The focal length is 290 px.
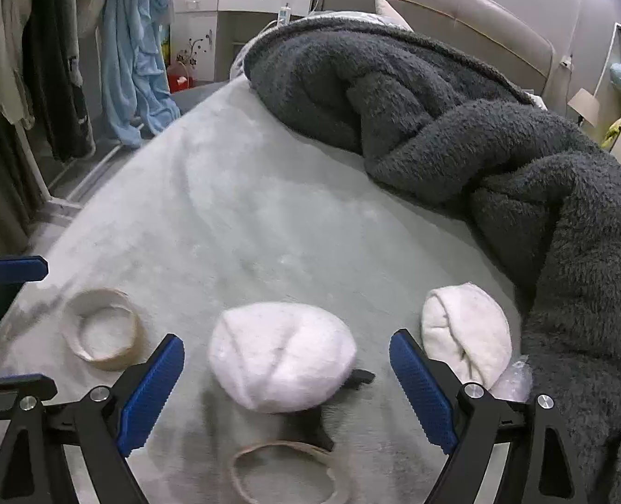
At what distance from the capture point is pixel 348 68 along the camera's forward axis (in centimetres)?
24.0

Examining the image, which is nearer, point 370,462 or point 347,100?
point 370,462

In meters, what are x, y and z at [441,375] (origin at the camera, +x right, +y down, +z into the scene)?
(0.043, 0.040, 0.079)

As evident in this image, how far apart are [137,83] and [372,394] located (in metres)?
1.276

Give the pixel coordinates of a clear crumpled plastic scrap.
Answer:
(513,382)

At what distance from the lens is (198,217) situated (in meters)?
0.209

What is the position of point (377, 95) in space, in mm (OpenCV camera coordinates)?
(69, -154, 246)

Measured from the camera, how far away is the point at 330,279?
7.75 inches

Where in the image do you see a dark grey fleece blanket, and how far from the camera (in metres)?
(472, 138), 0.209 metres

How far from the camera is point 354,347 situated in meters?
0.123

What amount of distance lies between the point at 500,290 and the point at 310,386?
0.737ft

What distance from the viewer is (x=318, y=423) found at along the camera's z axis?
133 mm

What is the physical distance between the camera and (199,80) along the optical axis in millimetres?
1341

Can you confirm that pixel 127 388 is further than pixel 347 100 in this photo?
No

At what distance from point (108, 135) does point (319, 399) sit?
4.011ft

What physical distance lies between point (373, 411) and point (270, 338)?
8.5cm

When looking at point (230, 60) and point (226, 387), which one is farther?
point (230, 60)

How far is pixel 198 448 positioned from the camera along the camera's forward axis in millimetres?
110

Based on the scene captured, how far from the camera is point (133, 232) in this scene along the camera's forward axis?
0.188m
